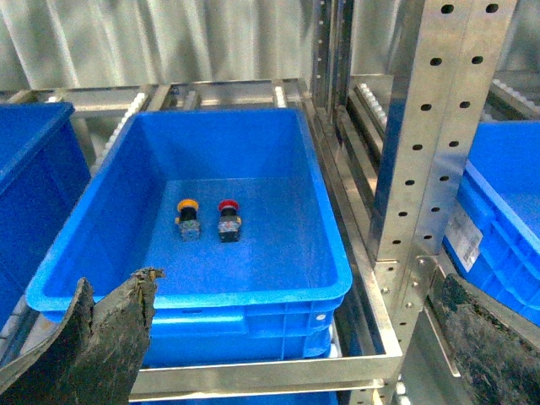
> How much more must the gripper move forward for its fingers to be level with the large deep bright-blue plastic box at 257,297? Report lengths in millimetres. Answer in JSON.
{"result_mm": 161}
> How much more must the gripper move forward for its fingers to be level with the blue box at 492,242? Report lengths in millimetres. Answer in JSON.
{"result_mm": 274}
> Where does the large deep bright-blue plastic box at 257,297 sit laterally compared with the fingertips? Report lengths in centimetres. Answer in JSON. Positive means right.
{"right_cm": -2.1}
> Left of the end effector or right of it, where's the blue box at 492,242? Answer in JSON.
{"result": "right"}
